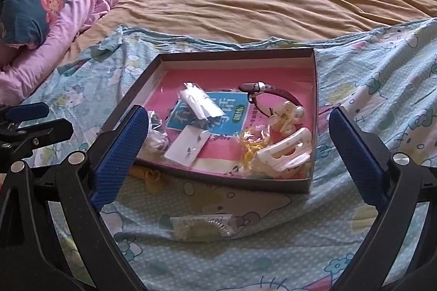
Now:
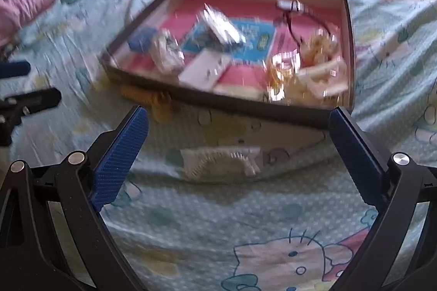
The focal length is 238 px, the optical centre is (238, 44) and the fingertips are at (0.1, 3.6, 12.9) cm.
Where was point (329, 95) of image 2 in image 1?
[291, 166]
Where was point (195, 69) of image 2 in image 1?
[178, 146]
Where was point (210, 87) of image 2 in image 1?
[190, 164]
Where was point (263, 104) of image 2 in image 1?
[234, 179]
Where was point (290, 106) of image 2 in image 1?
[257, 179]
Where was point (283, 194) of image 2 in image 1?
[255, 250]
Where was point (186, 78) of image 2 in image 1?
[171, 155]
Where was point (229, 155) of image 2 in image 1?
[207, 222]
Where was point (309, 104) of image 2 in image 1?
[274, 176]
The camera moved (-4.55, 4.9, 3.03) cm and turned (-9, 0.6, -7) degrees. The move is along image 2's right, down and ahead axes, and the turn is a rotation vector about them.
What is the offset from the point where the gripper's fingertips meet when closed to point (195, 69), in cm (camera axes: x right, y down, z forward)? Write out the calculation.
Same point in image 1: (178, 146)
Lens distortion: too large to triangulate
Depth ≈ 27.2 cm
Right of the camera = (x - centre x) · depth / focal length = (195 - 238) · 27.2 / 238 = -4.9 cm
Down from the camera = (y - centre y) · depth / focal length = (69 - 44) · 27.2 / 238 = 2.9 cm
From the fingertips = (right, down, depth) - fingertips = (-4.9, 2.9, 27.2) - (0.1, 3.6, 12.9) = (-5.0, -0.7, 14.3) cm
Between the fingers? no
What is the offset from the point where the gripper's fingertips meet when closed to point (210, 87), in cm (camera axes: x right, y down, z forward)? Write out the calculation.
Same point in image 1: (190, 164)
Lens distortion: too large to triangulate
Depth ≈ 25.5 cm
Right of the camera = (x - centre x) · depth / focal length = (210 - 238) · 25.5 / 238 = -3.0 cm
Down from the camera = (y - centre y) · depth / focal length = (87 - 44) · 25.5 / 238 = 4.6 cm
From the fingertips = (right, down, depth) - fingertips = (-3.0, 4.6, 25.5) - (0.1, 3.6, 12.9) = (-3.1, 1.0, 12.6) cm
Between the fingers? no
